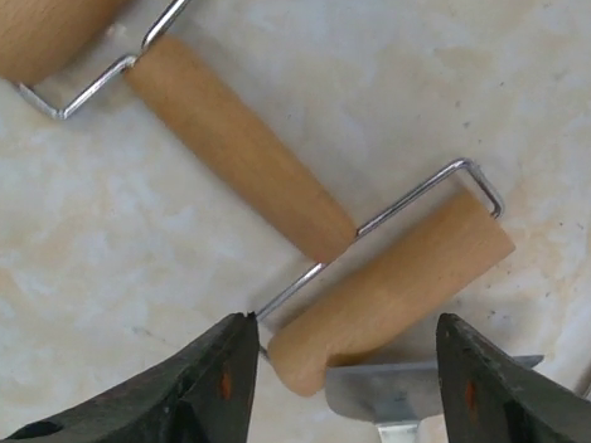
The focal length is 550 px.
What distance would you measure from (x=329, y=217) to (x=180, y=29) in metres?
0.079

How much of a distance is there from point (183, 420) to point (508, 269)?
0.604 feet

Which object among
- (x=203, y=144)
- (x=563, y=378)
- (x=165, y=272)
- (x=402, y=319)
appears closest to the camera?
(x=203, y=144)

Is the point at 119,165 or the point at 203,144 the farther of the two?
the point at 119,165

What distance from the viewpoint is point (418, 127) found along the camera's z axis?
202mm

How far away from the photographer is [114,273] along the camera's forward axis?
22.9cm

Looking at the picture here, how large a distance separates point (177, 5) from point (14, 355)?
16.5 cm

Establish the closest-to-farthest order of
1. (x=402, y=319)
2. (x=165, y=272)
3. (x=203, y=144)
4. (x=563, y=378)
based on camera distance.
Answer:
(x=203, y=144)
(x=402, y=319)
(x=165, y=272)
(x=563, y=378)

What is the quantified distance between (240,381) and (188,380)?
31 mm

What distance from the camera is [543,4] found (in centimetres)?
18.2

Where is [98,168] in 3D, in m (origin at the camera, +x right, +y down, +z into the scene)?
(-0.071, -0.019, 0.208)

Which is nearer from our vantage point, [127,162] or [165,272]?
[127,162]

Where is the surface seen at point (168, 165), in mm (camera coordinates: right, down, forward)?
(-46, -20, 208)

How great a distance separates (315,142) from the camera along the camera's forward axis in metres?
0.205

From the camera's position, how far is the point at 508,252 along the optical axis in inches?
7.69

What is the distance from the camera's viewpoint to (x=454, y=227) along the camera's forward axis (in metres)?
0.195

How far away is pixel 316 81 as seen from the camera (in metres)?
0.194

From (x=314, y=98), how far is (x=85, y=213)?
0.097 metres

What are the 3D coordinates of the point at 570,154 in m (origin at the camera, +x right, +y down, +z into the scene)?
(0.109, -0.027, 0.207)

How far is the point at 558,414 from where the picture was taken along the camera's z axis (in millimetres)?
77

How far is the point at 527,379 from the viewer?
9.4cm

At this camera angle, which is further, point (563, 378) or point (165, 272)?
point (563, 378)

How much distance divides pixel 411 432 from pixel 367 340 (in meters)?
0.092
